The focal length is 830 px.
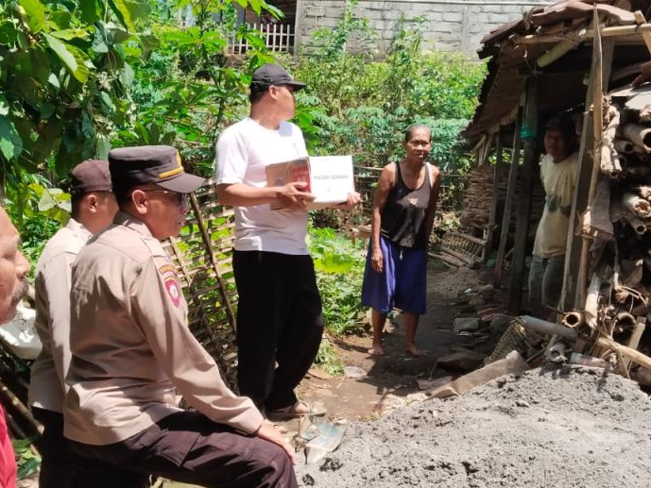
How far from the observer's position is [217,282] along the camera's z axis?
5.85 meters

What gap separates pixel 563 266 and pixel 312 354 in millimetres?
2748

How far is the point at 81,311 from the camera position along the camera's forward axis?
262 cm

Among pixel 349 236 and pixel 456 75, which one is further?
pixel 456 75

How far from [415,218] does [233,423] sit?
15.2 ft

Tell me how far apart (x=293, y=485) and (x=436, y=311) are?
8130 mm

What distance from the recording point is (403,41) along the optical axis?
19215mm

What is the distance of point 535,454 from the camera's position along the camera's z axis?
3.79 m

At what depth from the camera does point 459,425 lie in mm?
4360

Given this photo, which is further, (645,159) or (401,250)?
(401,250)

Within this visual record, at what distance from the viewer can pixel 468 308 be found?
1064cm

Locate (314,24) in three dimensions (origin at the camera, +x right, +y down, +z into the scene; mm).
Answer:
(-288, -5139, 19690)

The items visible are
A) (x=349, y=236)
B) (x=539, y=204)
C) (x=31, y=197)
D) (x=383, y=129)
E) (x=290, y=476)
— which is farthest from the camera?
(x=383, y=129)

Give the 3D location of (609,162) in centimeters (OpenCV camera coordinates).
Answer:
(163, -46, 494)

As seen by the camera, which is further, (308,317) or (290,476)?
(308,317)

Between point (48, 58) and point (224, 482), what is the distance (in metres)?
1.65

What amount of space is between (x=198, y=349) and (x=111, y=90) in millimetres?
1529

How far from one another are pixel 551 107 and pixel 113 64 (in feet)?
23.2

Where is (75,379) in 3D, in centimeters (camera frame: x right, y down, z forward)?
(-81, 44, 264)

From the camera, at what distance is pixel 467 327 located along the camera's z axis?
9.17 meters

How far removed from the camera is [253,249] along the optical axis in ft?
15.8

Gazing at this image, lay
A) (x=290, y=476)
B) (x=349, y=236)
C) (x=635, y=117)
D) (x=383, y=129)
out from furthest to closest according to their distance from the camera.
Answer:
(x=383, y=129) → (x=349, y=236) → (x=635, y=117) → (x=290, y=476)

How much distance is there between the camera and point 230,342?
5.98 meters
